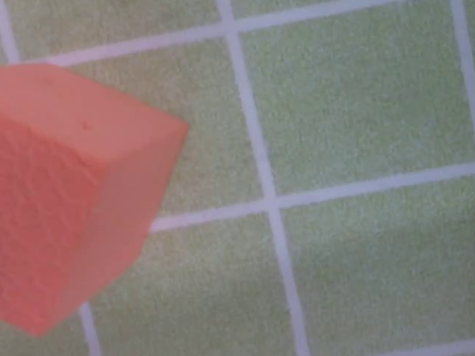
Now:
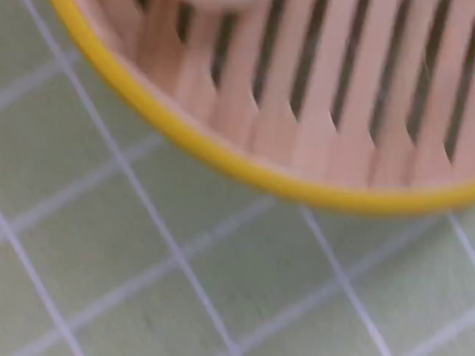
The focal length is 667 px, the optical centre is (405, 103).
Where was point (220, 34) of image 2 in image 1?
out of view
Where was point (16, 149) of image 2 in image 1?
out of view
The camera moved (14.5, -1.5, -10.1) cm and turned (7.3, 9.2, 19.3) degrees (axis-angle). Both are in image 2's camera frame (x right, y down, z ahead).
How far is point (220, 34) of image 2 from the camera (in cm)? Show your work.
Same point in image 1: out of view, so can't triangulate
Estimated depth ~ 23.0 cm
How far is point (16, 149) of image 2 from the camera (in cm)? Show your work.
Same point in image 1: out of view, so can't triangulate
Estimated depth ~ 24.2 cm
